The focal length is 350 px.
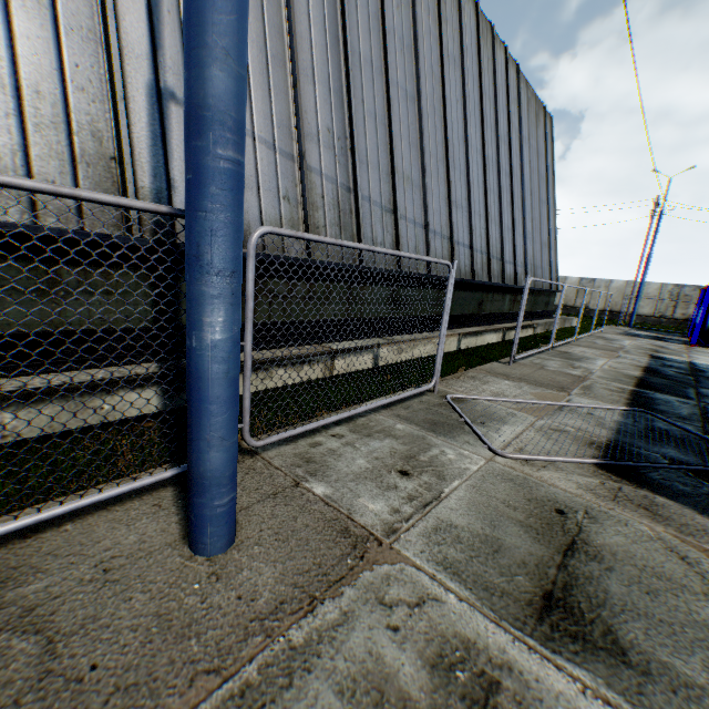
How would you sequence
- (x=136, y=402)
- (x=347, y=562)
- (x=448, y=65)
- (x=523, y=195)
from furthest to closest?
(x=523, y=195) > (x=448, y=65) > (x=136, y=402) > (x=347, y=562)

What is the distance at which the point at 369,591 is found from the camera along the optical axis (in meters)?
2.15

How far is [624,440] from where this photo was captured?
485cm

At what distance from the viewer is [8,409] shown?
3305 millimetres

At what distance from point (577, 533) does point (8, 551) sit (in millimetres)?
3993

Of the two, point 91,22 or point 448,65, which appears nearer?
point 91,22

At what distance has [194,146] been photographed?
176 centimetres

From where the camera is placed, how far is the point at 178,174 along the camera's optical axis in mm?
4879

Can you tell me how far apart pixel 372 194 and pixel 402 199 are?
3.99 feet

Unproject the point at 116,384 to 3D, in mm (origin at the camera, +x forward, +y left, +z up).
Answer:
(3932, 2635, -338)

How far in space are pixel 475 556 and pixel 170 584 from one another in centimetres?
198

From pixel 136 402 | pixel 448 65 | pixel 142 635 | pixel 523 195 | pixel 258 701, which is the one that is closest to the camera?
pixel 258 701

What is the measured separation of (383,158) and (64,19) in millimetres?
5943

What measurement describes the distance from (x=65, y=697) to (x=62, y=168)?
474 cm

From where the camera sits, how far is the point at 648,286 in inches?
1212

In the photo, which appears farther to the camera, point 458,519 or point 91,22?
point 91,22

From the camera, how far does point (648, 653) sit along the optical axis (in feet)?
6.36

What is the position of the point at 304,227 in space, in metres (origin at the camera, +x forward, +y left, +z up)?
(6.52, 0.93, 2.33)

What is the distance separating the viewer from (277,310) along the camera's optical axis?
629cm

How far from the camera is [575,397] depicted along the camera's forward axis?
6.68m

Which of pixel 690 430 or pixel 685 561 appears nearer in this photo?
pixel 685 561

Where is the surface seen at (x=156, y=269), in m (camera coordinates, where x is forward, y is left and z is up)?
(4.71, 2.63, 1.13)

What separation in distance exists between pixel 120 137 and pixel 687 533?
23.5ft
